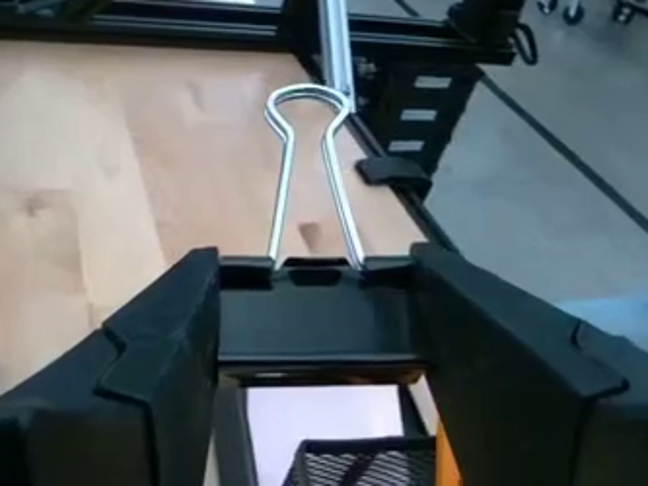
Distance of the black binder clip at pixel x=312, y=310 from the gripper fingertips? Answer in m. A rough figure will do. about 0.01 metres
